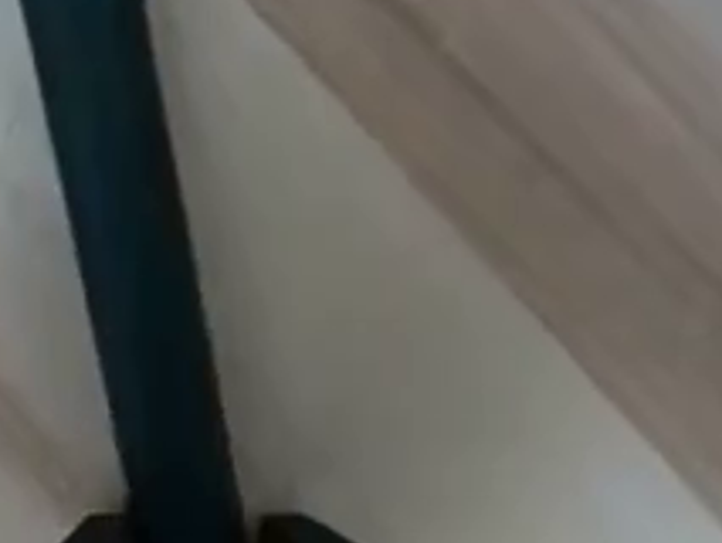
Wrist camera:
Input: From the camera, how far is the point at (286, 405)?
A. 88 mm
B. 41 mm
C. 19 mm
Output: A.
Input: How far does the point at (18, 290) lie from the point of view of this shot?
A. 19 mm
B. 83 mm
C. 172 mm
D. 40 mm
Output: B.
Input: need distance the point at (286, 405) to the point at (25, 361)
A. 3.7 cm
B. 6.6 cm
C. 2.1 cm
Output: C.
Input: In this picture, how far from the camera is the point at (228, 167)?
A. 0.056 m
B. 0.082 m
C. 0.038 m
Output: B.
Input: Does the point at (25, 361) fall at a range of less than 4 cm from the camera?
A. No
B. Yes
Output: A.
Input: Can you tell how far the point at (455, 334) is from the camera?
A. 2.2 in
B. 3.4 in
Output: B.
